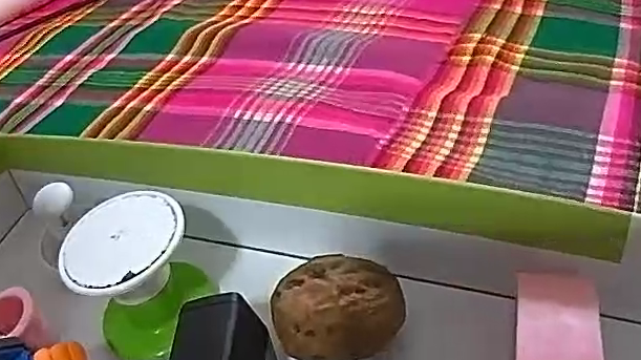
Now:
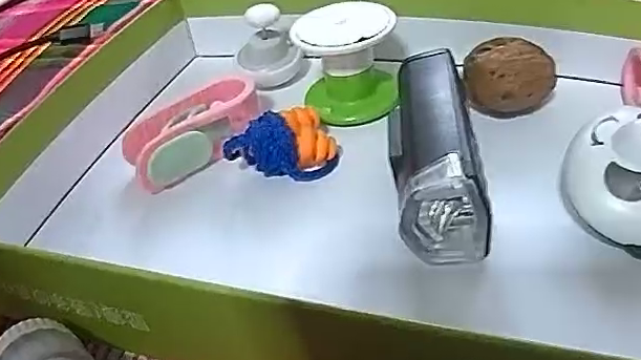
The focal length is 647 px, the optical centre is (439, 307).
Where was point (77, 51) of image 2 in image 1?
out of view
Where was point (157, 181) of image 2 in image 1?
out of view
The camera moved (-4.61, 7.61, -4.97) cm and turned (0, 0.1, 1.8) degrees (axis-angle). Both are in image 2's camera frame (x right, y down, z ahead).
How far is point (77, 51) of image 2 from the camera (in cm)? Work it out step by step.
In image 1: out of view, so can't triangulate
Depth by eye ≈ 27.6 cm
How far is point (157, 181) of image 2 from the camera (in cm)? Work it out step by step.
In image 1: out of view, so can't triangulate
Depth by eye ≈ 18.3 cm
